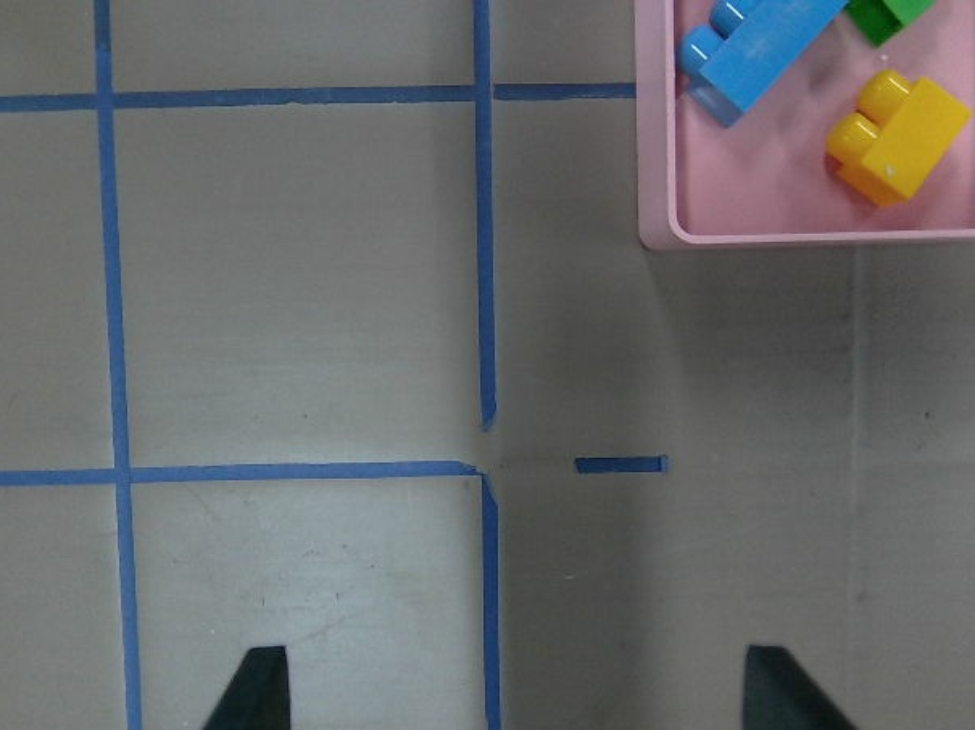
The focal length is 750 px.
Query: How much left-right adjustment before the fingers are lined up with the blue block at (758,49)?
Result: right: 0.157 meters
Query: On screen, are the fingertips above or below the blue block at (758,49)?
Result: below
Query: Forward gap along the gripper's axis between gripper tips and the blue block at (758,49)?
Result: 0.304 meters
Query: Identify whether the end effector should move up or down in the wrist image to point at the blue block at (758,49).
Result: up
